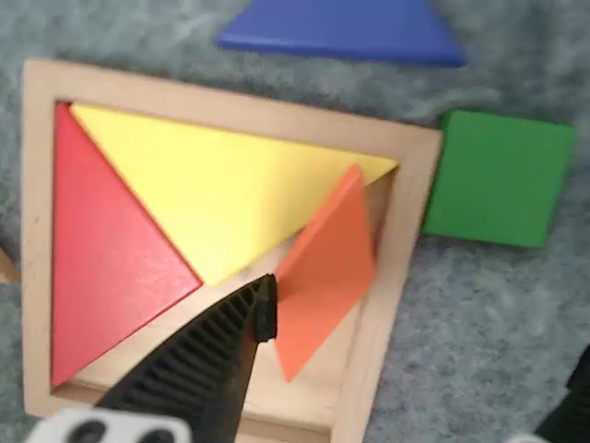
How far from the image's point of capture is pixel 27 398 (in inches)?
6.20

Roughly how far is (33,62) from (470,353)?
17.0cm

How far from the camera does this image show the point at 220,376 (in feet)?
0.293

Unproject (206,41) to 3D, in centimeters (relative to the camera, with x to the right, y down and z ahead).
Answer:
(-2.6, -5.4, 13.1)

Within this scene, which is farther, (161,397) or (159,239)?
(159,239)

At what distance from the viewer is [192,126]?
0.427ft

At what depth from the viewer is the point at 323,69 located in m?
0.129

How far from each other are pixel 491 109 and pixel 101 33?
0.124 metres

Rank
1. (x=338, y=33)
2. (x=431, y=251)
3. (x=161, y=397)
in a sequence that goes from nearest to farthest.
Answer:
(x=161, y=397) → (x=338, y=33) → (x=431, y=251)

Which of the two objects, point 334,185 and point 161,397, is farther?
point 334,185

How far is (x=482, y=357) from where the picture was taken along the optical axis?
0.478ft

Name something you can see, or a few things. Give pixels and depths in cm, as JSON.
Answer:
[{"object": "red triangle", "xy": [106, 250], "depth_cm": 14.2}, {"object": "orange parallelogram", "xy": [323, 271], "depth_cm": 13.4}, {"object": "yellow triangle", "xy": [231, 189], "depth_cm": 13.7}, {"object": "dark blue triangle", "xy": [341, 28], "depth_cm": 11.6}, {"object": "green square", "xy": [498, 176], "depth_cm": 12.2}]

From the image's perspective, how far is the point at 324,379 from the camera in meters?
0.151

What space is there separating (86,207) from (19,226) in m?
0.034

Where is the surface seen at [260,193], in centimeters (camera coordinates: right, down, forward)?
(-1.0, -0.8, 13.6)

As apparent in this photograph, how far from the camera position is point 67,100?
0.432 feet

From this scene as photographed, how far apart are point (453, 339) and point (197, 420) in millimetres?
100

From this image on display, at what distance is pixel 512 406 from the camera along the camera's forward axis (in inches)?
5.87
